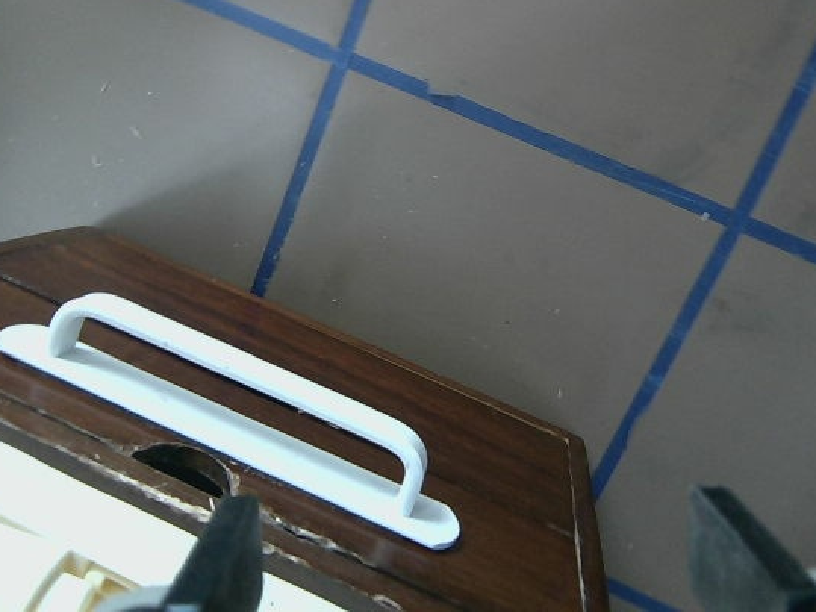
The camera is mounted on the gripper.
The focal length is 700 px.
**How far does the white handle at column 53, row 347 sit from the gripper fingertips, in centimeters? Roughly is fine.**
21cm.

